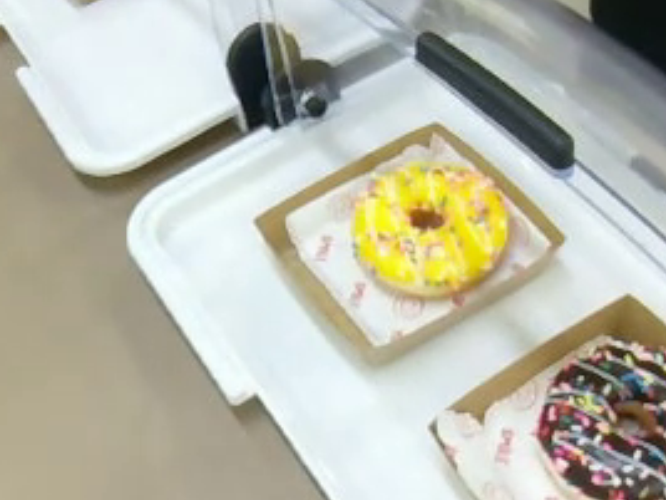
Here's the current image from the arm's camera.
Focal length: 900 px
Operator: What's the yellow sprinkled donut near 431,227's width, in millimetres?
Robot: To fit around the yellow sprinkled donut near 431,227, the fingers should spread 92 millimetres.
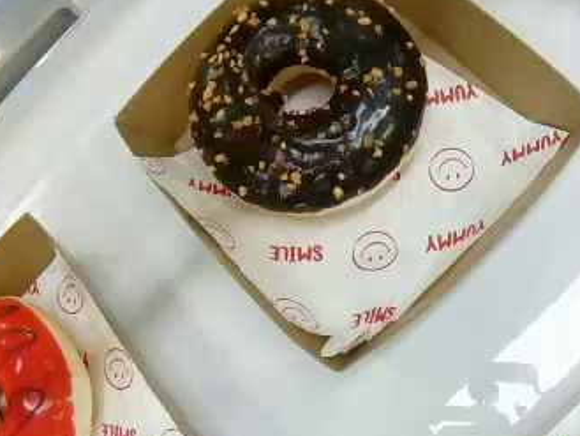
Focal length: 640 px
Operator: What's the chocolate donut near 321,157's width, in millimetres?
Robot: To fit around the chocolate donut near 321,157, the fingers should spread 89 millimetres.
